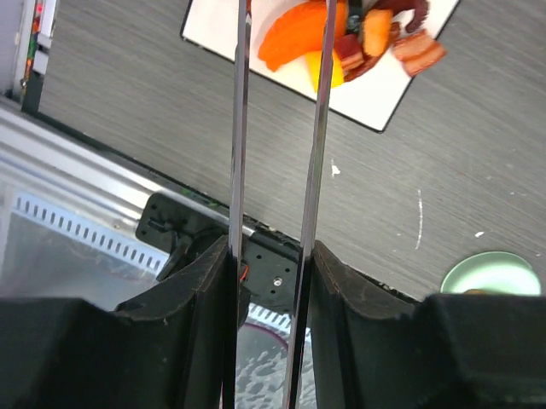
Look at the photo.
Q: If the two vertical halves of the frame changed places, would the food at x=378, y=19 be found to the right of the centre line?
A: no
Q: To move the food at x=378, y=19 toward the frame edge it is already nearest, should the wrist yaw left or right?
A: left
